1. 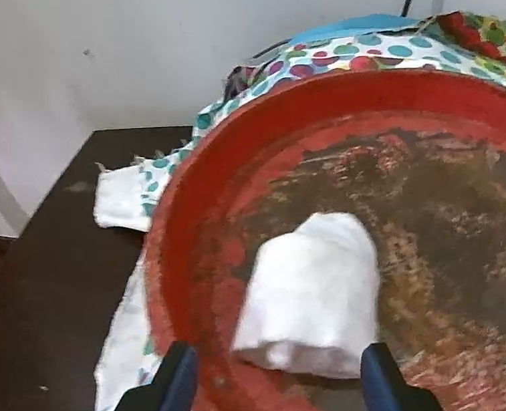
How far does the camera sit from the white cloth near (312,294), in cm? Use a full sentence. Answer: The white cloth near (312,294) lies at roughly 16.1 cm from the camera.
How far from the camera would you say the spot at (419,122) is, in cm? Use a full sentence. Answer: The distance between the lens and the spot at (419,122) is 30.9 cm.
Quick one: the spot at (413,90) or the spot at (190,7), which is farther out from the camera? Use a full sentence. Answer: In terms of distance to the camera, between the spot at (190,7) and the spot at (413,90) the larger belongs to the spot at (190,7).
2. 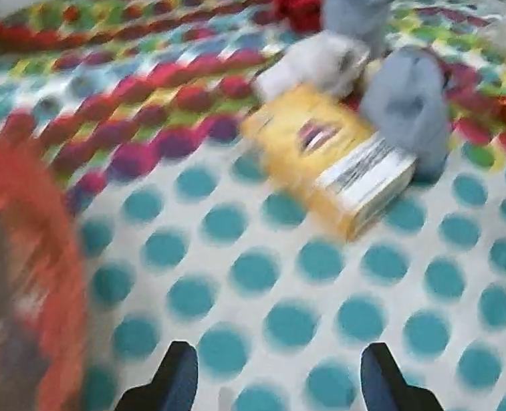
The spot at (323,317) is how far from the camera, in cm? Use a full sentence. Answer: The distance between the lens and the spot at (323,317) is 19.0 cm.
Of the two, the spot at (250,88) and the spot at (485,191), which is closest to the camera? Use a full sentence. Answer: Between the spot at (250,88) and the spot at (485,191), the one that comes first in depth is the spot at (485,191).
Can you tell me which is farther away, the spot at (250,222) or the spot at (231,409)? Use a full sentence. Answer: Of the spot at (250,222) and the spot at (231,409), the camera is farther from the spot at (250,222).
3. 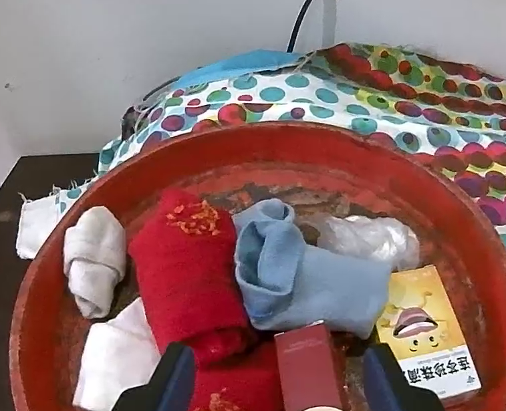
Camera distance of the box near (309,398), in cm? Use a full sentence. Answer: Seen from the camera, the box near (309,398) lies at a depth of 17.6 cm.
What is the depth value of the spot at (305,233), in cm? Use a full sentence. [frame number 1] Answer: The spot at (305,233) is at a depth of 19.3 cm.
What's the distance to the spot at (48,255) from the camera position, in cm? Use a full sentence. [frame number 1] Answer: Seen from the camera, the spot at (48,255) lies at a depth of 46.7 cm.
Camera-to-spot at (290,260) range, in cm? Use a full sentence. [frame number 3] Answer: The spot at (290,260) has a depth from the camera of 21.0 cm.
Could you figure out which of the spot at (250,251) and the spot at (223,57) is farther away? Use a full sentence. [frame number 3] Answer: Comparing how far the spot at (250,251) and the spot at (223,57) are from the camera, the farther is the spot at (223,57).
